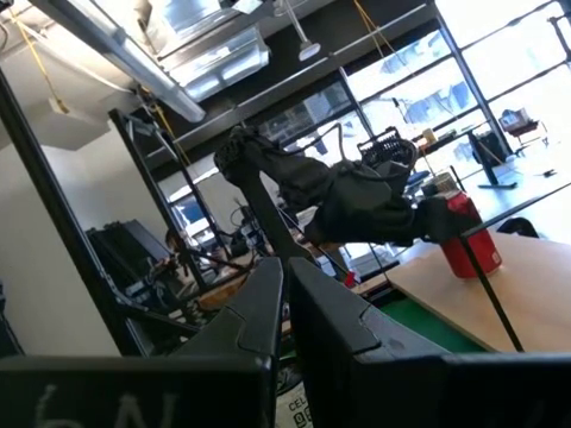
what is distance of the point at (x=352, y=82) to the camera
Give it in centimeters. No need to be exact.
About 428 cm.

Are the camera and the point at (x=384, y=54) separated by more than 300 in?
No.

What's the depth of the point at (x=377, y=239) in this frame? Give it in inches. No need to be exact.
About 21 in.

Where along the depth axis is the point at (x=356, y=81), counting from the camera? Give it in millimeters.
About 4284 mm.

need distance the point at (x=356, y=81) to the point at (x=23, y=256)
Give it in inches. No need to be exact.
About 148 in.

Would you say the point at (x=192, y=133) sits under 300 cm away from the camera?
No.

